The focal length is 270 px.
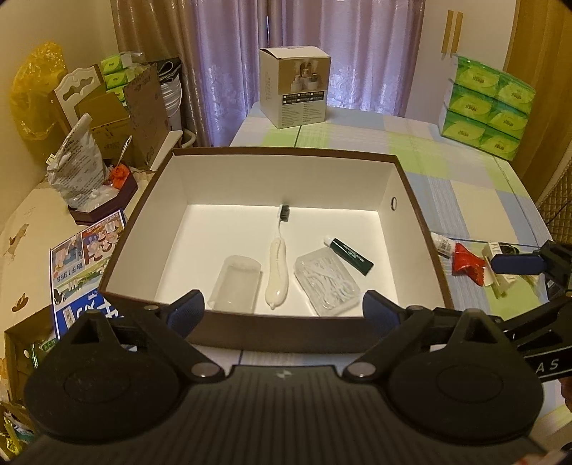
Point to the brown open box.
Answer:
(416, 200)

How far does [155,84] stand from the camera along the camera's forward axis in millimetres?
851

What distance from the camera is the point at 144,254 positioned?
0.983 ft

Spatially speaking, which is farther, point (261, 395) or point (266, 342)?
point (266, 342)

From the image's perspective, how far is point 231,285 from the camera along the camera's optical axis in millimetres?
337

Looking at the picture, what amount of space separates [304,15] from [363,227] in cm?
102.5

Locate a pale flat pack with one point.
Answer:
(494, 277)

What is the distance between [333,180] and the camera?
0.395 m

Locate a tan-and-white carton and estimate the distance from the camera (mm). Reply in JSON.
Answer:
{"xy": [294, 87], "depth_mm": 525}

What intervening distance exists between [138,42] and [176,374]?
135.5 cm

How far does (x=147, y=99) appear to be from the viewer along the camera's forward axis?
0.836 metres

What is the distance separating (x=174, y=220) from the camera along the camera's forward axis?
15.34 inches

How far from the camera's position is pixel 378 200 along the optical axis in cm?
41.6

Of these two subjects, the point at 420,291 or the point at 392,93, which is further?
the point at 392,93

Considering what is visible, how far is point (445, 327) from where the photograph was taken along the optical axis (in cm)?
7.9

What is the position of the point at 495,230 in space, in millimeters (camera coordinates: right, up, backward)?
(427, 0, -417)

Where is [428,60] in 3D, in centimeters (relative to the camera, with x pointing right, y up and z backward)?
(69.9, 82.8, -97.0)

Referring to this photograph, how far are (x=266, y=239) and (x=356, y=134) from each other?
0.371m

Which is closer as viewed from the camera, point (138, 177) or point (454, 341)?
point (454, 341)
